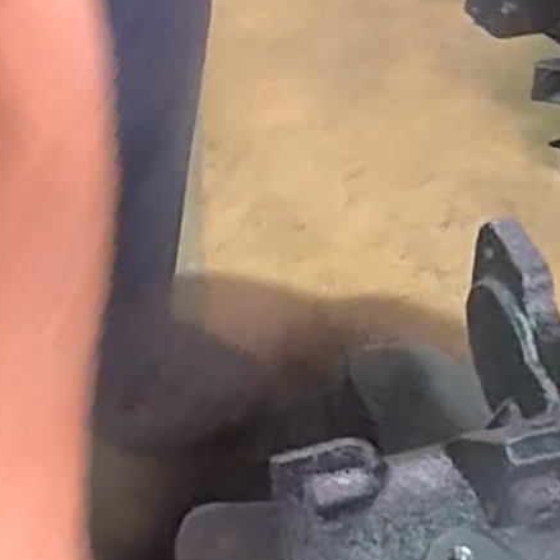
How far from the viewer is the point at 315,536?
30.3 centimetres

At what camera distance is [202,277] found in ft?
2.529

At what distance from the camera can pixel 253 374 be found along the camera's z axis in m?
0.691

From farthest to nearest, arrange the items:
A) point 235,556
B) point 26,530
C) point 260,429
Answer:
point 260,429 → point 235,556 → point 26,530

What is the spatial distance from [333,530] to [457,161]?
24.01 inches

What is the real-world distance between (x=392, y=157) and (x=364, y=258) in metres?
0.131

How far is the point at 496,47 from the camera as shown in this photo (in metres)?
1.026

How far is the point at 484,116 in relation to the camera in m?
0.916

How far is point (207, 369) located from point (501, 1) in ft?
1.897

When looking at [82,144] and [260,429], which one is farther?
[260,429]

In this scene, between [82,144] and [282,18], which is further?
[282,18]

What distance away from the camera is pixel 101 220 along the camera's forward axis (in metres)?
0.258

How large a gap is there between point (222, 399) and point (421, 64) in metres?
0.542

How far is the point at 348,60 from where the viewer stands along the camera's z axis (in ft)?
3.302

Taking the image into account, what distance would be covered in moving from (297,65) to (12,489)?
81.2 centimetres

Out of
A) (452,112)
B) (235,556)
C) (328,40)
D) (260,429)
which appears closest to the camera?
(235,556)

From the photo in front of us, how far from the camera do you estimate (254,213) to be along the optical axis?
826 mm

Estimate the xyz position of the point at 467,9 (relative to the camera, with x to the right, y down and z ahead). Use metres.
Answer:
(0.222, -0.321, 1.051)

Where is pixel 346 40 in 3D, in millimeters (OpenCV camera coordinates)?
(79, -285, 1058)

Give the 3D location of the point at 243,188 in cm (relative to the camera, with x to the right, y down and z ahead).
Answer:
(-3.5, -8.7, 84.9)

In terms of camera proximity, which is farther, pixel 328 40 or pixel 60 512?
pixel 328 40

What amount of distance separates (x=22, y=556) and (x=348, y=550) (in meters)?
0.115

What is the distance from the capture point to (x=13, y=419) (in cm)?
23.0
